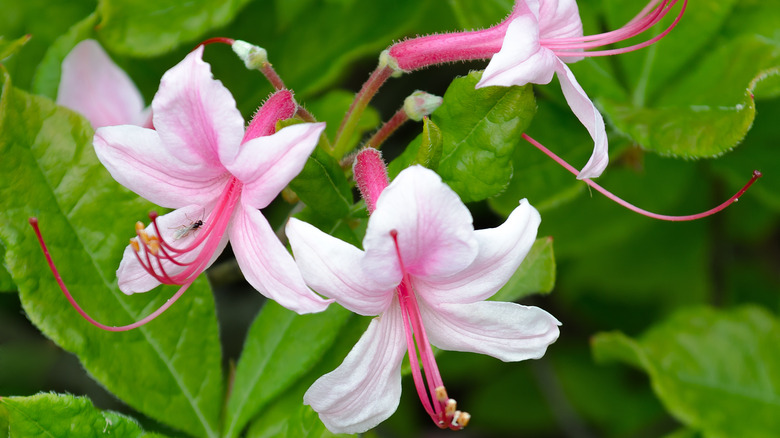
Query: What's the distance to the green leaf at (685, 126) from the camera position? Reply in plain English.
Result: Roughly 0.22 m.
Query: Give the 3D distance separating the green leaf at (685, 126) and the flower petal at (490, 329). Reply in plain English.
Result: Looks like 0.06 m.
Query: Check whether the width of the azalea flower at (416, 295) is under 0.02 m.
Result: Nope.
